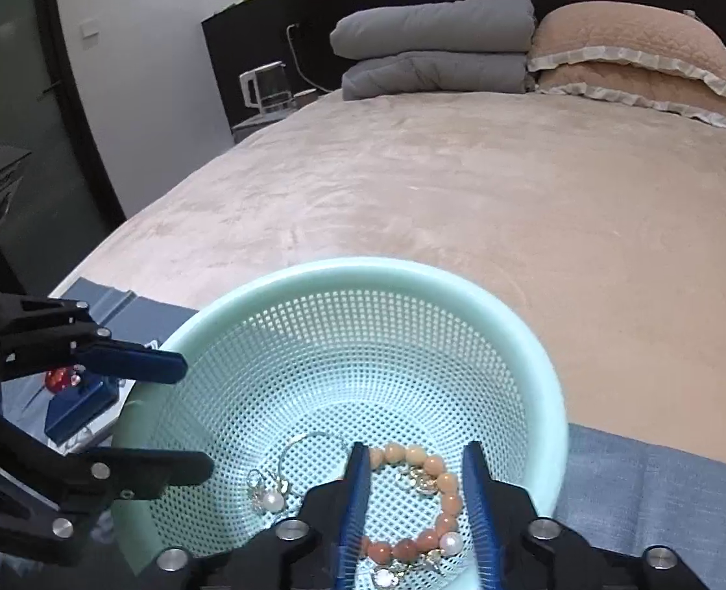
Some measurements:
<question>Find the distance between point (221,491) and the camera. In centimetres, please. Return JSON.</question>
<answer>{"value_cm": 20.3}</answer>
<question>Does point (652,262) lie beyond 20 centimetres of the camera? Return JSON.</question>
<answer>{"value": true}</answer>
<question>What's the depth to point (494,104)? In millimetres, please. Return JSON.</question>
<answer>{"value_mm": 858}</answer>
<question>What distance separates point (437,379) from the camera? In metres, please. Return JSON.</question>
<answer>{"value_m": 0.233}</answer>
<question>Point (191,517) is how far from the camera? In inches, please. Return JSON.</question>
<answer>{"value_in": 6.7}</answer>
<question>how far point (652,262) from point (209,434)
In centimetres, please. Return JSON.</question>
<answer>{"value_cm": 38.7}</answer>
